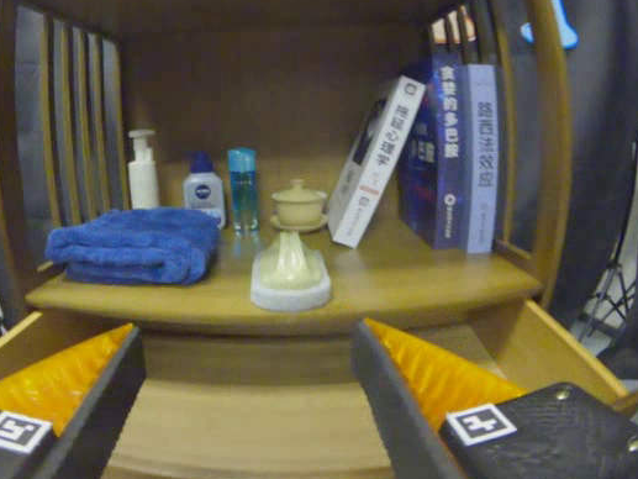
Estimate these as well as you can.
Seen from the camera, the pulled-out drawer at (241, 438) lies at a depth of 329 millimeters.
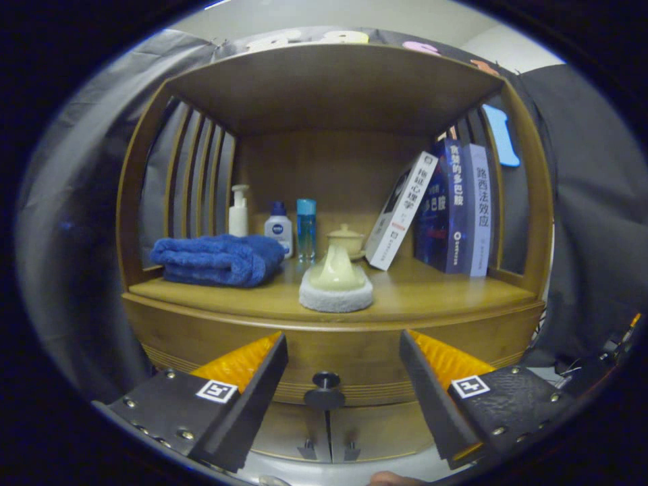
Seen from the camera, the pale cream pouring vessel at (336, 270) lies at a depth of 207 millimeters.
